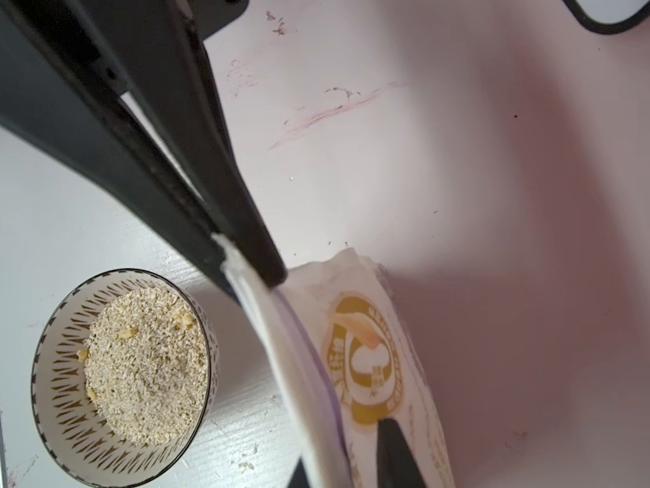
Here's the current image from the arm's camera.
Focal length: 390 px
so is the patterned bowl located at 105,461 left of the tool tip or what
yes
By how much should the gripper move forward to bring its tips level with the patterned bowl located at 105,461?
8.4 cm
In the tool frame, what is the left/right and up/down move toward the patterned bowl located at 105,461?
14.5 cm left, then 13.5 cm down
